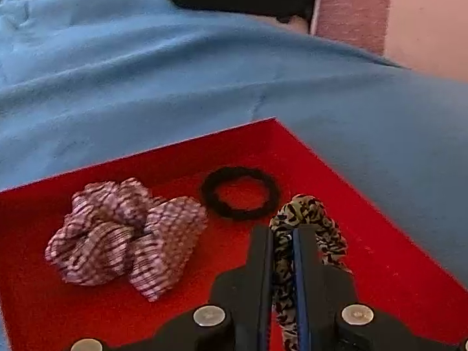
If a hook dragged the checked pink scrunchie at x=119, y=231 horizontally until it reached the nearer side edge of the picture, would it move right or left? Left
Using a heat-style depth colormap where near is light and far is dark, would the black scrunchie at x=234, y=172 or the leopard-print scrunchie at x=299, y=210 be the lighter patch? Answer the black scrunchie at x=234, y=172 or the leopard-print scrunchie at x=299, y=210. The leopard-print scrunchie
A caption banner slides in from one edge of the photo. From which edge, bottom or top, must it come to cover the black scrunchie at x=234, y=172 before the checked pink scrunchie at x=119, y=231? Top
